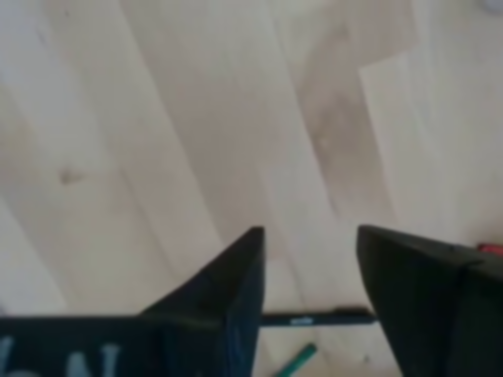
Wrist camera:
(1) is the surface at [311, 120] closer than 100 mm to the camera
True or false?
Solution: False.
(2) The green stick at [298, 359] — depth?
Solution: About 313 mm.
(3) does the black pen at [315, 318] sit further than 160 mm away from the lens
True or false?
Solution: True.
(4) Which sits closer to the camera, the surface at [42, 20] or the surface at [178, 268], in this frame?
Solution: The surface at [42, 20].
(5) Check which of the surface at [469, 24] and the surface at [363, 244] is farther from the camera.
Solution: The surface at [469, 24].
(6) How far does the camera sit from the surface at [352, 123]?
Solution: About 252 mm.
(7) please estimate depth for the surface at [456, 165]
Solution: About 261 mm.
